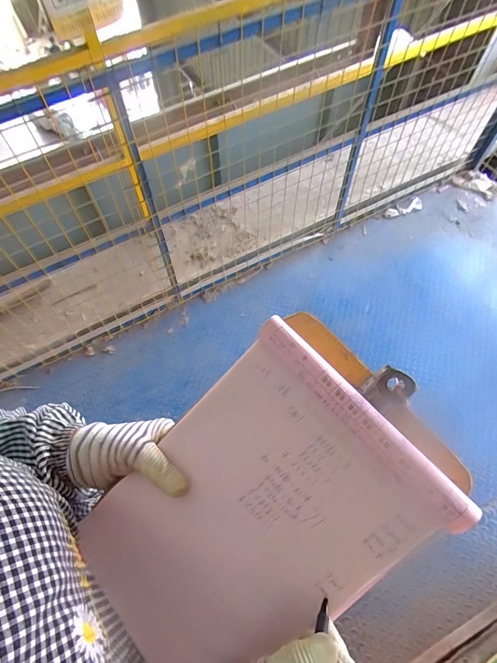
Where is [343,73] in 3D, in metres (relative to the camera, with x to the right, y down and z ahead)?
(0.395, -1.069, 1.686)

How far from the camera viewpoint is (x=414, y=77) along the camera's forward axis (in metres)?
1.56

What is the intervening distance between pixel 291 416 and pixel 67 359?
1617 mm

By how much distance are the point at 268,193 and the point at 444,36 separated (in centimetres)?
81.2

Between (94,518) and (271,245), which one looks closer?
(94,518)

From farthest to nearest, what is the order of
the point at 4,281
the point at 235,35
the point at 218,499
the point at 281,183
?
1. the point at 281,183
2. the point at 4,281
3. the point at 235,35
4. the point at 218,499

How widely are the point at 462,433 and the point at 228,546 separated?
1522 mm

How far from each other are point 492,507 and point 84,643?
1597 millimetres

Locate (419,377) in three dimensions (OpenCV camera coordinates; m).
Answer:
(0.769, 0.235, 1.578)

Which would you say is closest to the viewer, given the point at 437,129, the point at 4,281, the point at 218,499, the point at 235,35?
the point at 218,499

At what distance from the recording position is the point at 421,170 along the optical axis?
204.6 cm

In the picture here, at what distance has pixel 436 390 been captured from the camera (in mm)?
1582

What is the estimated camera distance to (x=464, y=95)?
5.780ft

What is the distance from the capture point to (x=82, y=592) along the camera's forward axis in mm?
204

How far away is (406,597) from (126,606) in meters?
1.29

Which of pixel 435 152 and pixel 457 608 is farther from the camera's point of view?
pixel 435 152

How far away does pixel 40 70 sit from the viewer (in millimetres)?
1257

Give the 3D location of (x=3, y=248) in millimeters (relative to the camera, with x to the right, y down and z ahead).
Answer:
(-828, -260, 1154)

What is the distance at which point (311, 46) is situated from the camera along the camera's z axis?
1259 millimetres

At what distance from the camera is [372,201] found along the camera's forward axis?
2039 mm

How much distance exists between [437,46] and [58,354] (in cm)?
200.4

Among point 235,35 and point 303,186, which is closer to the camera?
point 235,35

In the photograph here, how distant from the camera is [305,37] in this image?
123.1 centimetres
